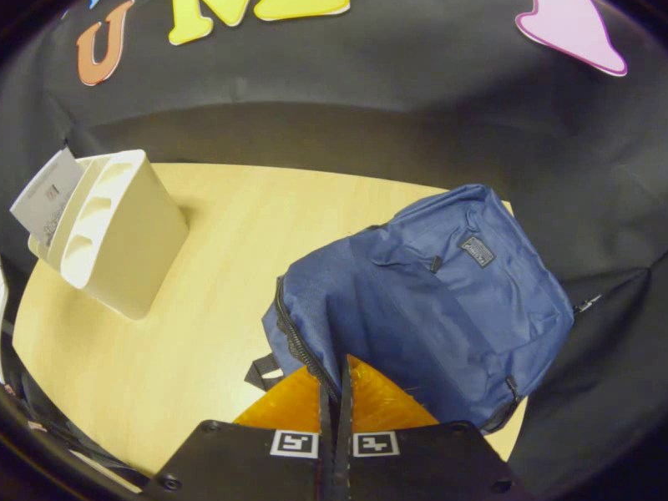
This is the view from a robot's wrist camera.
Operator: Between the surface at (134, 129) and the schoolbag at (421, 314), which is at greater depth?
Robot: That would be the surface at (134, 129).
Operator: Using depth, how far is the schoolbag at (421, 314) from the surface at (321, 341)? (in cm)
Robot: Around 16.8 cm.
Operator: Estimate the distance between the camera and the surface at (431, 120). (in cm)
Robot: The surface at (431, 120) sits about 32.8 cm away.
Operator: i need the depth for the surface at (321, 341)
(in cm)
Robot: 14.5 cm.
